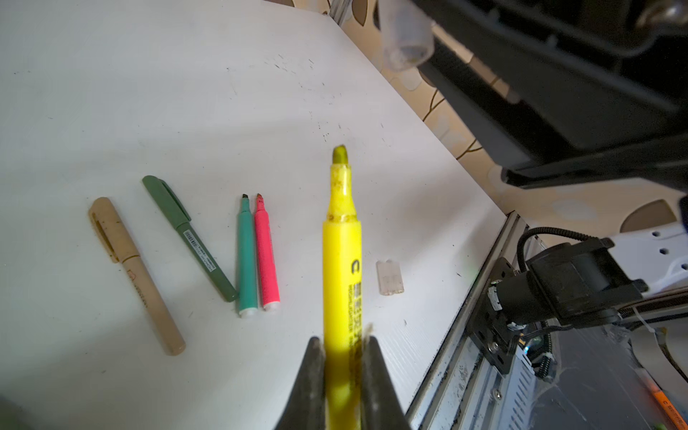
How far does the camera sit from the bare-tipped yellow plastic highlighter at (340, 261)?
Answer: 7.5 centimeters or so.
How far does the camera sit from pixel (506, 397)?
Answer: 29.3 centimeters or so.
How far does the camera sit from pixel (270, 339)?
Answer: 21.2 centimeters or so.
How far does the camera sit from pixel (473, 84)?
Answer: 8.7 centimeters or so.
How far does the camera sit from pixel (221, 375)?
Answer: 18.5 centimeters or so.
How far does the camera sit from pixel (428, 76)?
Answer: 9.2 centimeters or so.
